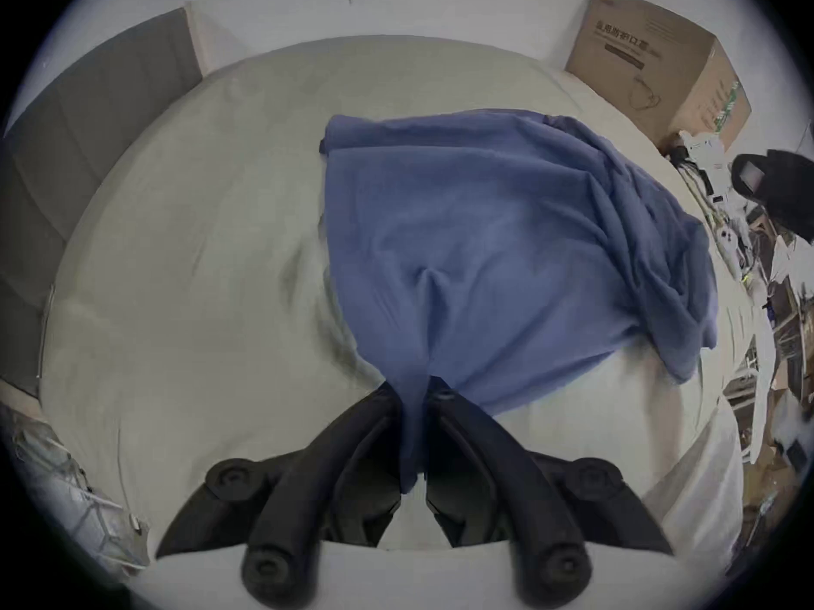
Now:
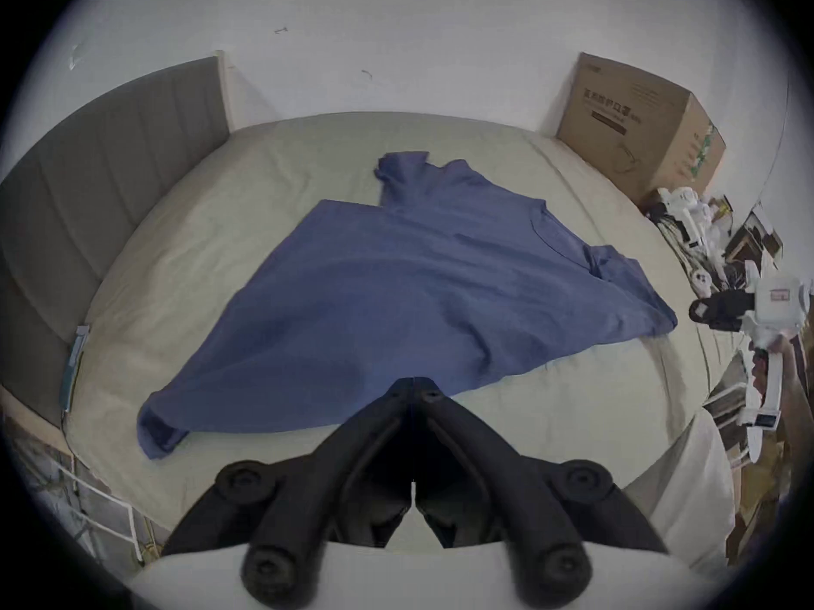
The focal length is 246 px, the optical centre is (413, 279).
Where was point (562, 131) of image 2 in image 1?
[572, 62]
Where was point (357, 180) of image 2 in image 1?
[308, 86]
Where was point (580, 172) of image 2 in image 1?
[591, 99]
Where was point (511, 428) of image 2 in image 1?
hidden
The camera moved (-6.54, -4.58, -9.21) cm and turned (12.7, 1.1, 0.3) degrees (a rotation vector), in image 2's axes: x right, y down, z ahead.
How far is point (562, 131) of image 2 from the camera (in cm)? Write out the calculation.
Same point in image 1: (572, 62)
Lens distortion: too large to triangulate
Depth by eye ~ 93.2 cm
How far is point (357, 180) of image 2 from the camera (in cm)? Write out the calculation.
Same point in image 1: (308, 86)
Lens distortion: too large to triangulate
Depth by eye ~ 42.8 cm
